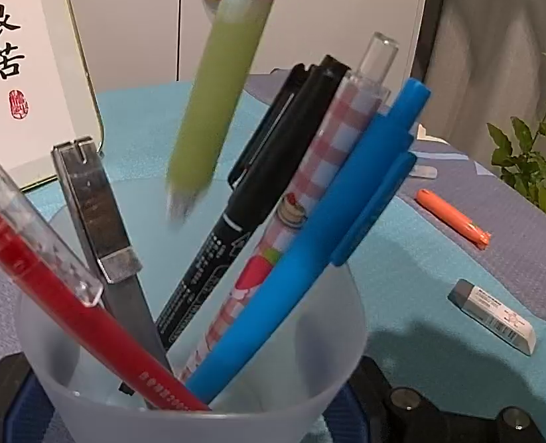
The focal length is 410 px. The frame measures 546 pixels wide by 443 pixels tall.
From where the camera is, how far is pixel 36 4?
0.713ft

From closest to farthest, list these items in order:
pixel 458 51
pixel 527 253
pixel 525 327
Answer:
1. pixel 525 327
2. pixel 527 253
3. pixel 458 51

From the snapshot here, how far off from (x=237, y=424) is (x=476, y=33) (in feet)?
3.135

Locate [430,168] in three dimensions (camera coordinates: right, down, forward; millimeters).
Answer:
(142, -45, 342)

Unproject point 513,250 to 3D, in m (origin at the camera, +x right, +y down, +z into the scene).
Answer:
(0.192, 0.023, 0.279)

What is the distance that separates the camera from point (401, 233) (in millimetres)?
272

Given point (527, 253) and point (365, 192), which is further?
point (527, 253)

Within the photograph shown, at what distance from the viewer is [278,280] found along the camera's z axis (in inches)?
3.51

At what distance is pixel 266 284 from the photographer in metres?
0.090

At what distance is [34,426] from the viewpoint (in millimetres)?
76

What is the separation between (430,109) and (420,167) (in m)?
0.677

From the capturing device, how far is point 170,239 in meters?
0.122

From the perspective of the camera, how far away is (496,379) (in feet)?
0.595

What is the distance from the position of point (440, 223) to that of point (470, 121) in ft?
2.258

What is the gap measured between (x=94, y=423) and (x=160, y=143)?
0.900 ft

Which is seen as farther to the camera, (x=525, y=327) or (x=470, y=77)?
(x=470, y=77)

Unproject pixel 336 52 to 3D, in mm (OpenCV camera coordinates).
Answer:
(131, -316, 721)

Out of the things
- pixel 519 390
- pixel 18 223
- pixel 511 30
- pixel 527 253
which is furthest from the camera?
pixel 511 30

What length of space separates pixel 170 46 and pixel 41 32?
1.198 feet

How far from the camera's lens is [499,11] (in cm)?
68.4

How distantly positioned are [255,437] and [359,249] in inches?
7.39

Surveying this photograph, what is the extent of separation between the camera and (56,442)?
12.1 centimetres

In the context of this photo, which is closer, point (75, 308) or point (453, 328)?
point (75, 308)
